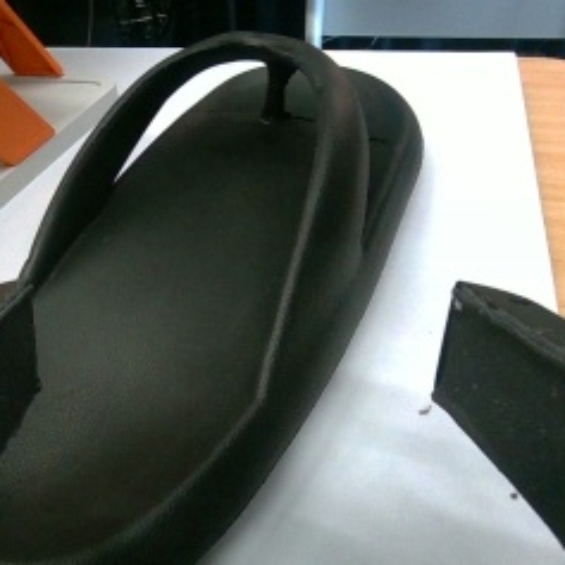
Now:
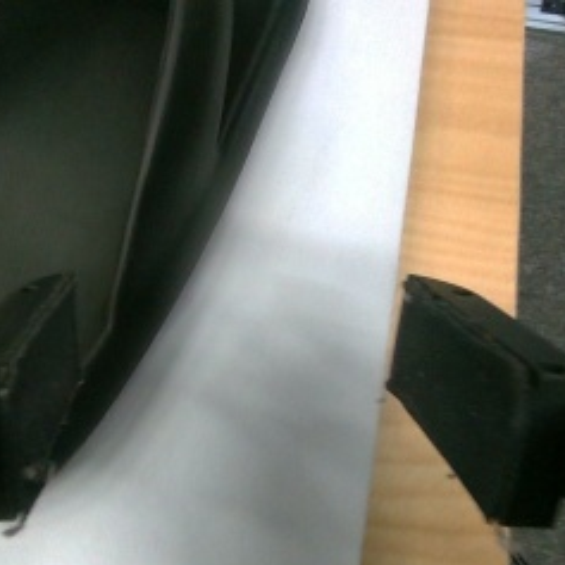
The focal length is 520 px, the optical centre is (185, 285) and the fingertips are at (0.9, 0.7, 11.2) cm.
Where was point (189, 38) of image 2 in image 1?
[339, 145]
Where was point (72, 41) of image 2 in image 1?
[212, 178]
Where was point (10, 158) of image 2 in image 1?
[151, 258]
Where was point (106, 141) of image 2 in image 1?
[243, 251]
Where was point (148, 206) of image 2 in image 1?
[302, 280]
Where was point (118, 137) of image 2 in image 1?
[254, 249]
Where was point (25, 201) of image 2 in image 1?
[163, 293]
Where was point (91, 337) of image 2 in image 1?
[239, 407]
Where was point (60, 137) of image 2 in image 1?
[200, 245]
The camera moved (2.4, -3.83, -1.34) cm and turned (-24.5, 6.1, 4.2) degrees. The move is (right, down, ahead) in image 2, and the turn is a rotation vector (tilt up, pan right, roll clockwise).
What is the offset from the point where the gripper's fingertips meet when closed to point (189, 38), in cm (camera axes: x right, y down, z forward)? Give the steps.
Same point in image 1: (339, 145)
Lens distortion: small
With the camera's turn undone = (339, 145) rotated by (24.5, -6.1, -4.2) degrees = (288, -148)
Parallax in y = -148 - 38 = -186 px
Pixels from centre = -148 - 285 = -433 px
Depth = (focal length * move down - pixels from centre * move ahead) / parallax = (520 * (-3.83) - (-433) * (-1.34)) / (-186) = (-1991.6 - 580.22) / (-186) = -2571.82 / (-186) = 13.8 cm
Right of the camera = (x - centre x) * depth / focal length = (189 - 185) * 13.8 / 520 = 0.1 cm
Down from the camera = (y - centre y) * depth / focal length = (38 - 285) * 13.8 / 520 = -6.6 cm
From the fingertips = (right, down, depth) - fingertips = (0.1, -6.6, 13.8) - (0.9, 0.7, 11.2) = (-0.8, -7.3, 2.6) cm
If I closed now, would that point be between the fingertips? no
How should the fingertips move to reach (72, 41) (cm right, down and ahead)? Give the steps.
Same point in image 1: (212, 178)
Lens distortion: small
With the camera's turn undone = (212, 178) rotated by (24.5, -6.1, -4.2) degrees = (136, -95)
Parallax in y = -95 - 41 = -136 px
Pixels from centre = -95 - 285 = -380 px
Depth = (focal length * move down - pixels from centre * move ahead) / parallax = (520 * (-3.83) - (-380) * (-1.34)) / (-136) = (-1991.6 - 509.2) / (-136) = -2500.8 / (-136) = 18.4 cm
Right of the camera = (x - centre x) * depth / focal length = (72 - 185) * 18.4 / 520 = -4.0 cm
Down from the camera = (y - centre y) * depth / focal length = (41 - 285) * 18.4 / 520 = -8.6 cm
From the fingertips = (right, down, depth) - fingertips = (-4.0, -8.6, 18.4) - (0.9, 0.7, 11.2) = (-4.9, -9.3, 7.2) cm
If I closed now, would that point be between the fingertips? no
